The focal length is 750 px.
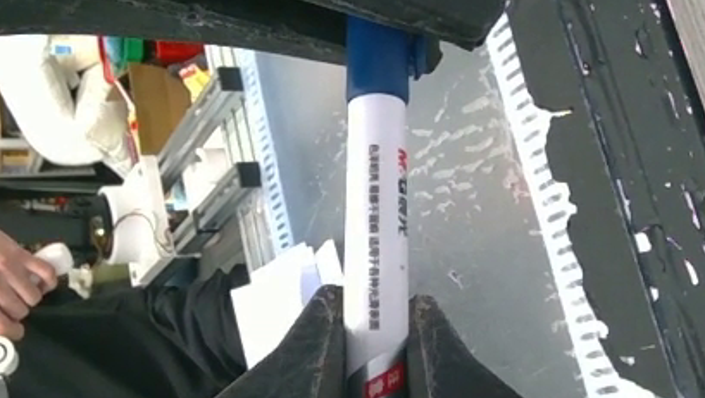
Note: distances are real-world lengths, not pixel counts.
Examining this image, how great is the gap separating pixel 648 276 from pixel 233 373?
0.722m

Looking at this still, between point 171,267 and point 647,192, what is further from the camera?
point 171,267

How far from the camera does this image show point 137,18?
0.122m

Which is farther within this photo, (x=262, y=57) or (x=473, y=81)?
(x=262, y=57)

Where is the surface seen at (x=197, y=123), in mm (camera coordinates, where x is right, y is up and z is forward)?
(-187, 92, 923)

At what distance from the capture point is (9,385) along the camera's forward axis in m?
0.934

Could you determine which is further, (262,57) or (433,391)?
(262,57)

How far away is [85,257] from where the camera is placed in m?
1.058

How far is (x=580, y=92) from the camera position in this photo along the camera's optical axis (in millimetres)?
443

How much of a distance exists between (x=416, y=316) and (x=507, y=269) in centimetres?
39.3

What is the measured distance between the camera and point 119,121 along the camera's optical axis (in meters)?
3.068

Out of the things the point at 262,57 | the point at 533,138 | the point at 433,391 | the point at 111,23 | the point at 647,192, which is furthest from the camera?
the point at 262,57

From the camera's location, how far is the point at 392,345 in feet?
0.369

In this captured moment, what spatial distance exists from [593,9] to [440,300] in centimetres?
24.5

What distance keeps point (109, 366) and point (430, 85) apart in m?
0.691

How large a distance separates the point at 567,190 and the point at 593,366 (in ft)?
0.357

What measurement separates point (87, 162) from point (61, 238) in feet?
7.988

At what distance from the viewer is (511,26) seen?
19.24 inches

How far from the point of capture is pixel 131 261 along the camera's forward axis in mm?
1058

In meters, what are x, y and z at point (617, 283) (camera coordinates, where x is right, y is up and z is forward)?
(0.156, -0.050, 0.427)

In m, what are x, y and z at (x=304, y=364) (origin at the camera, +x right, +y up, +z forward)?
(-0.006, -0.023, 0.102)

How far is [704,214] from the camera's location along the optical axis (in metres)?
0.381

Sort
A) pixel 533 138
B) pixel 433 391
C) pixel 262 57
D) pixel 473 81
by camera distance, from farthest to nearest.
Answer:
1. pixel 262 57
2. pixel 473 81
3. pixel 533 138
4. pixel 433 391
